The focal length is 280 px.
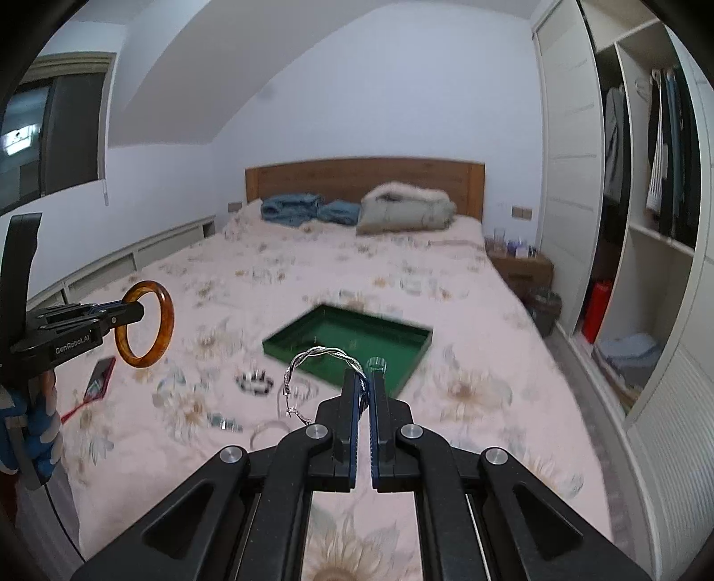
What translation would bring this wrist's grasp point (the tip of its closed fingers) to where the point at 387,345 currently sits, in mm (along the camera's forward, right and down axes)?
(463, 50, 51)

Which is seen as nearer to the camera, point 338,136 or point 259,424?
point 259,424

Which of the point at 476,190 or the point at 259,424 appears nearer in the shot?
the point at 259,424

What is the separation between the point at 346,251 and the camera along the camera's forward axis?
1.261m

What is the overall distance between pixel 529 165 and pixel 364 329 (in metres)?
1.851

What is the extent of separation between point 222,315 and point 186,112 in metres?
1.873

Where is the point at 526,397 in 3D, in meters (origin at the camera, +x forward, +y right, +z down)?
(0.409, 0.290, 0.166)

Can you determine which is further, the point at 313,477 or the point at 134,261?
the point at 134,261

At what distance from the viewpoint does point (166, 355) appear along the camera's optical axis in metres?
0.525

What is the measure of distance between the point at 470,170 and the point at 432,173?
0.269m

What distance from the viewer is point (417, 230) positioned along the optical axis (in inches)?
58.20

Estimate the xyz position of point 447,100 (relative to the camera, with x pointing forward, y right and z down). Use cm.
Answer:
(149.0, 59.6, -144.7)

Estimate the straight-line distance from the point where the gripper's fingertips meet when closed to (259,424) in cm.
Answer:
34.8

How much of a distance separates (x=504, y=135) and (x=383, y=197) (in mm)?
1052

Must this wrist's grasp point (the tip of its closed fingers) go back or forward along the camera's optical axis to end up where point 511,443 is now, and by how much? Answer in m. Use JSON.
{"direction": "forward", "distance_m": 0.199}

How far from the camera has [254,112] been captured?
1.769 m

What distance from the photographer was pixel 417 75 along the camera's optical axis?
144.7cm

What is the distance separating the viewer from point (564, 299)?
1358 mm

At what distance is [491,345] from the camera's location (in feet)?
1.841

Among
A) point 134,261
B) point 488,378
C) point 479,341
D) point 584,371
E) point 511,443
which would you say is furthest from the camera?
point 134,261

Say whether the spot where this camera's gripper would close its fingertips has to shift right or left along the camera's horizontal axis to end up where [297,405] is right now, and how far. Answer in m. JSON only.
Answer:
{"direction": "left", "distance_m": 0.112}

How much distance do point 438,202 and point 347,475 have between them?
5.231ft

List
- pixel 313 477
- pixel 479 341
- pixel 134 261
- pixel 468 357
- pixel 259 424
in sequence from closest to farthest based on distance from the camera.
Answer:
1. pixel 313 477
2. pixel 259 424
3. pixel 468 357
4. pixel 479 341
5. pixel 134 261

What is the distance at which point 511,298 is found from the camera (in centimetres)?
79.4

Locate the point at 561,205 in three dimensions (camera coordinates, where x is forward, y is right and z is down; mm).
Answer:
(1361, 1279, -639)

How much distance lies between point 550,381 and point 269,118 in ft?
7.977

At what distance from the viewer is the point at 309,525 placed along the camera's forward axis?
0.805ft
